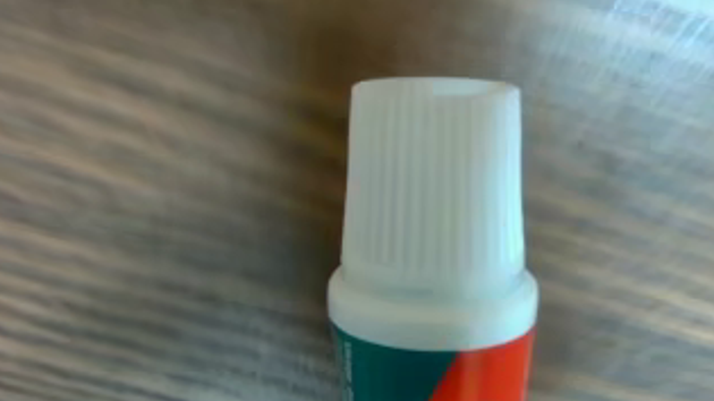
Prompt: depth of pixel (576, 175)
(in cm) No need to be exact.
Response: 10 centimetres

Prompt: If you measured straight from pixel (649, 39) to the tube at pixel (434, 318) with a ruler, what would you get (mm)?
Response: 51 millimetres

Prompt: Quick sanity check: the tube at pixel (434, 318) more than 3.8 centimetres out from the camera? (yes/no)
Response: Yes

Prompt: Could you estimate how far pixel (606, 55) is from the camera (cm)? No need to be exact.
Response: 9 centimetres

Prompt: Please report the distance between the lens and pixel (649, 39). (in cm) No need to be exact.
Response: 9 centimetres

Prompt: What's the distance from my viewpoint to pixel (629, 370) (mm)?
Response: 101 millimetres

